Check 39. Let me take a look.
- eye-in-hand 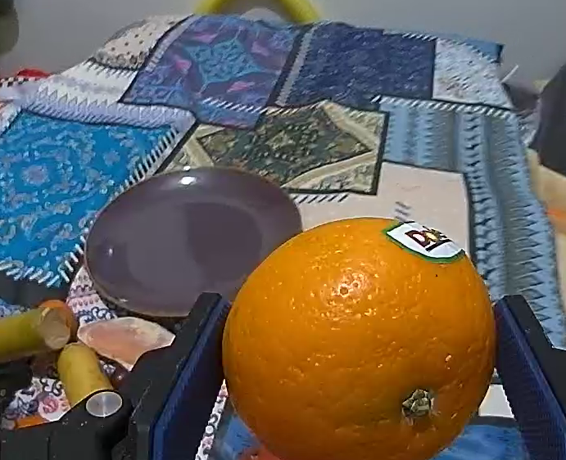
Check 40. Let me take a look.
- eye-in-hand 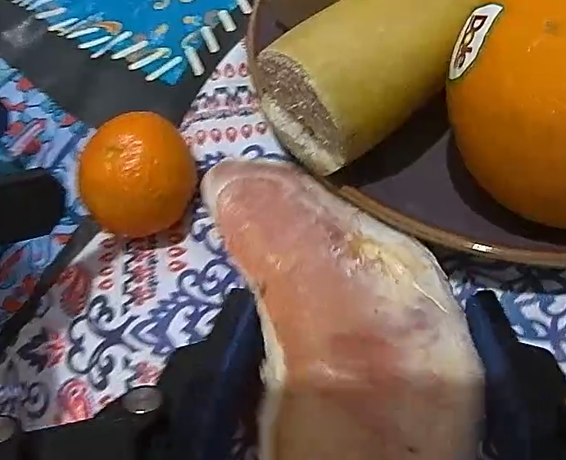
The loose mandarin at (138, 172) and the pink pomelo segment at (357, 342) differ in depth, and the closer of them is the pink pomelo segment.
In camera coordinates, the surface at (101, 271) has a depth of 15.2 cm.
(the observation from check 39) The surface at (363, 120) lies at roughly 61.6 cm from the camera.
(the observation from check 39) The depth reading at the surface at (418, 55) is 67.9 cm.
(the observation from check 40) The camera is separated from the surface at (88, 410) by 13.1 cm.
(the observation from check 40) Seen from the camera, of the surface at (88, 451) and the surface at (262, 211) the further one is the surface at (262, 211).
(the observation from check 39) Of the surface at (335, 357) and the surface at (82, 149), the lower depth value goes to the surface at (335, 357).
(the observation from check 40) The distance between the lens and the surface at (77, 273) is 15.4 cm.
